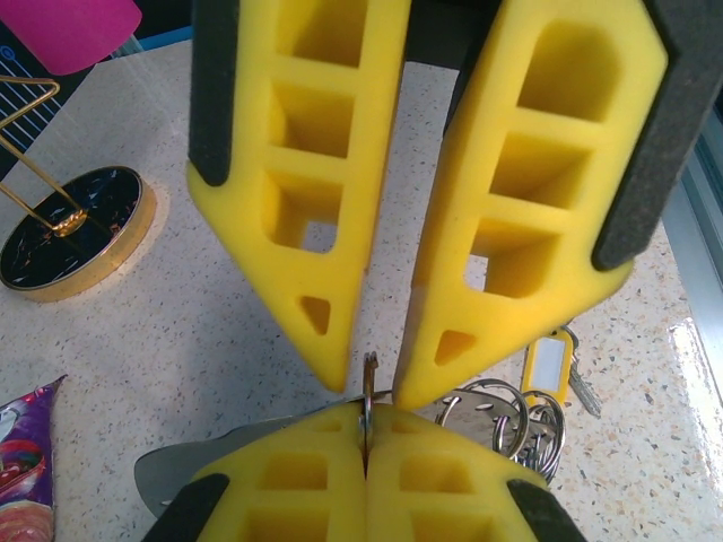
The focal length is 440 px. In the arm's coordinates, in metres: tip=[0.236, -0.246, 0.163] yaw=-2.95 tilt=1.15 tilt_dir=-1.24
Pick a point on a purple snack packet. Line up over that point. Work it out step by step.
Purple snack packet: at (26, 451)
Going straight down, the gripper lands at: (367, 431)
Error right in the image ≈ -0.261 m
Error up in the image ≈ 0.045 m (measured parallel to the ground, though from here the point appears below the landing spot)
Image right, in the arm's axes = (cos(yaw), sin(yaw)) = (cos(-2.95), sin(-2.95)) = (-0.982, -0.190)
Image up, in the arm's axes = (-sin(yaw), cos(yaw)) = (0.190, -0.982)
Move = error right · image right + error up · image up = -0.261 · (-0.982, -0.190) + 0.045 · (0.190, -0.982) = (0.265, 0.005) m
Goal = tip + move = (0.236, -0.246) + (0.265, 0.005) = (0.501, -0.241) m
Length of the move = √(0.265² + 0.005²) = 0.265 m
Lined up already (within 0.02 m)? 0.265 ≥ 0.02, so no
